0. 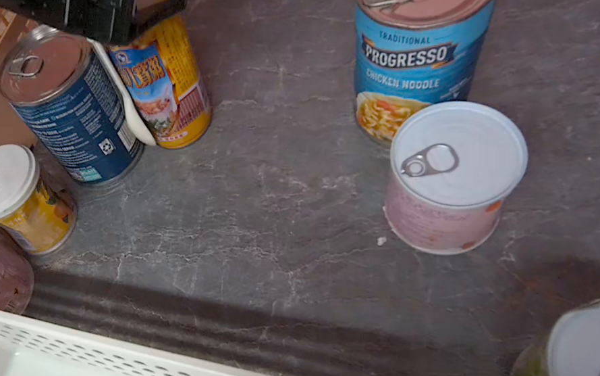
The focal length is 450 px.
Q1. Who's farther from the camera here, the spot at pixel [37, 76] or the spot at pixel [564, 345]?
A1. spot at pixel [37, 76]

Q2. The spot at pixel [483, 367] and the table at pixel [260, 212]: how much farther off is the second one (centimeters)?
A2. 7.5

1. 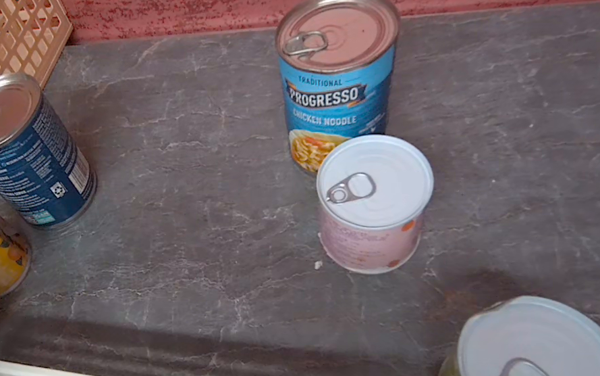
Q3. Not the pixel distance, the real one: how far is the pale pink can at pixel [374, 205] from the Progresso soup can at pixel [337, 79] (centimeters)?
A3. 8.4

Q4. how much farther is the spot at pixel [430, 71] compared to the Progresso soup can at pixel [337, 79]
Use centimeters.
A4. 14.8

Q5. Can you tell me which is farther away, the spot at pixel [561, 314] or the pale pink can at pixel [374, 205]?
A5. pale pink can at pixel [374, 205]

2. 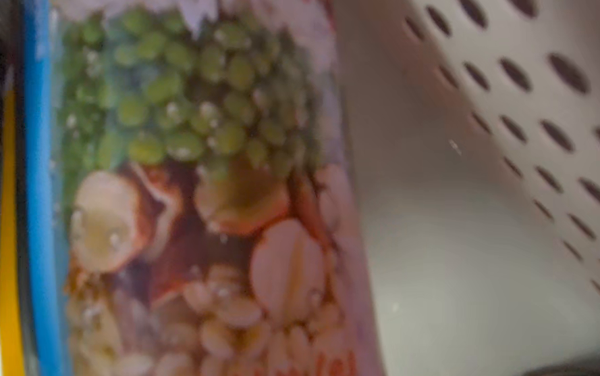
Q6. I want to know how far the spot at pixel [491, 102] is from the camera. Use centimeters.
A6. 11.0

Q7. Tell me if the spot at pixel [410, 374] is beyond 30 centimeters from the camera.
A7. no

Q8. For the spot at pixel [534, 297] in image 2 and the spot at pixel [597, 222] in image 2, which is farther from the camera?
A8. spot at pixel [534, 297] in image 2

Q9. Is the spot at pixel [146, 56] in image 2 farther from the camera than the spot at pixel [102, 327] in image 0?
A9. no

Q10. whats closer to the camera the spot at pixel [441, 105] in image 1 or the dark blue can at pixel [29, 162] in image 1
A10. dark blue can at pixel [29, 162] in image 1

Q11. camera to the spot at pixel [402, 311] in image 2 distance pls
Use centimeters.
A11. 16.8

